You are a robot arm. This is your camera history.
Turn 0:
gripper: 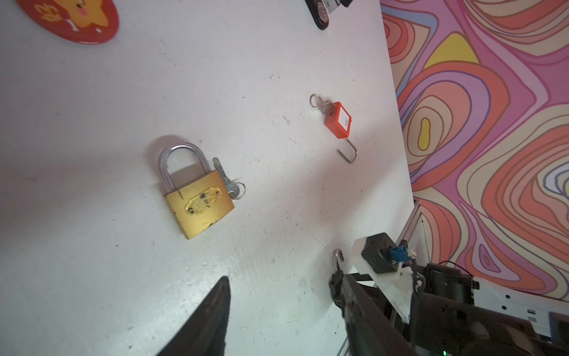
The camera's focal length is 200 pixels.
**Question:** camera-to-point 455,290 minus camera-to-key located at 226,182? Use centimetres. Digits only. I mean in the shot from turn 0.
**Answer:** 16.8

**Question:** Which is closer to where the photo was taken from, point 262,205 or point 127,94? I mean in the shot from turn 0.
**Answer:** point 127,94

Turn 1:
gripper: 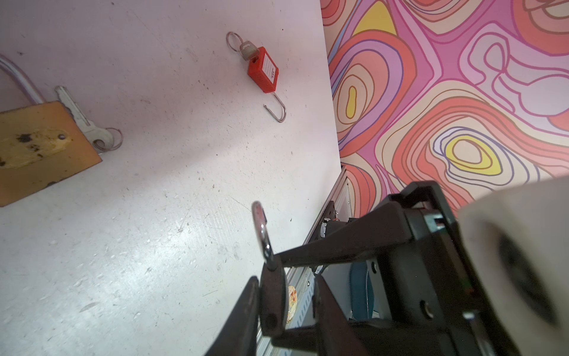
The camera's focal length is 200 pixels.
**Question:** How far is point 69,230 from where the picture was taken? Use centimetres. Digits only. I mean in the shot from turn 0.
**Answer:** 12.8

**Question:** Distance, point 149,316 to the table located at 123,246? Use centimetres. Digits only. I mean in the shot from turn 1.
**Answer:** 6.5

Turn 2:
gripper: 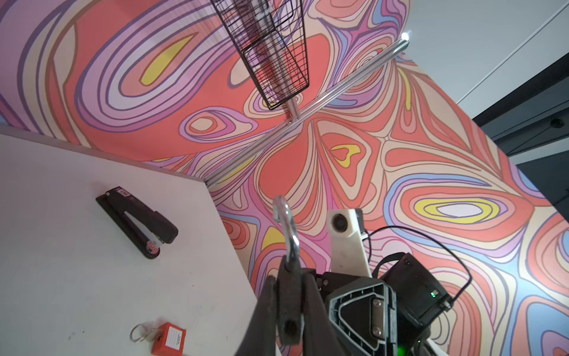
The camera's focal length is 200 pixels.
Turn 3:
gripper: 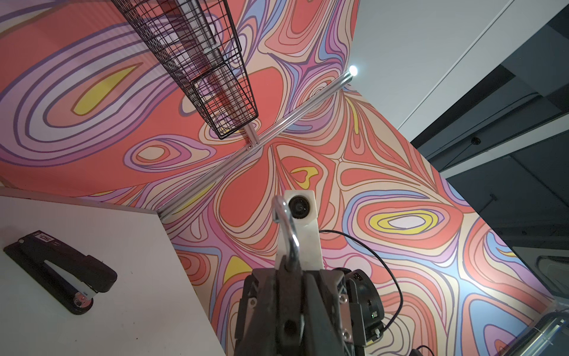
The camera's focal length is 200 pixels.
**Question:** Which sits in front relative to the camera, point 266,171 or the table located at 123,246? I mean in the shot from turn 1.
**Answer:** table located at 123,246

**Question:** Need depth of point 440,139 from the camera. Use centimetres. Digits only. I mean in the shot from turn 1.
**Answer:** 58.9

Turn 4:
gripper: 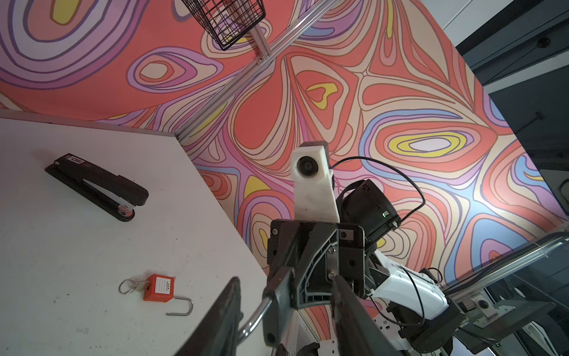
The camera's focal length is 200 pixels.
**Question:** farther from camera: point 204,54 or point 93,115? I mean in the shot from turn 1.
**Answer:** point 204,54

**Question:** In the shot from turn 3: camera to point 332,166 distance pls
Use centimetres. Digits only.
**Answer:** 79.6

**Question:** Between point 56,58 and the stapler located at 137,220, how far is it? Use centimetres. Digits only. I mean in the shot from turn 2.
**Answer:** 28.2

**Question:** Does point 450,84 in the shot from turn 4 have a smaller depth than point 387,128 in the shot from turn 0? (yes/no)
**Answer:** No.

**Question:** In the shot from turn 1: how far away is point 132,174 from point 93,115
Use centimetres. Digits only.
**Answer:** 4.7

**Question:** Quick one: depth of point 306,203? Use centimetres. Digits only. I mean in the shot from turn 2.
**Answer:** 76.2

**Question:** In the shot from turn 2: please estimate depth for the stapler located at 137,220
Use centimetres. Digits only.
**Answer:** 41.6

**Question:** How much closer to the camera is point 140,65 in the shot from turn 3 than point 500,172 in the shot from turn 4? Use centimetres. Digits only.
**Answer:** 26.5

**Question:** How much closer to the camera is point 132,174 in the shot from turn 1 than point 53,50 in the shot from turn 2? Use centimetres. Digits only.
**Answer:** 13.6

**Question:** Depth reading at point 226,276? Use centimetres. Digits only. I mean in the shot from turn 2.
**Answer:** 60.1

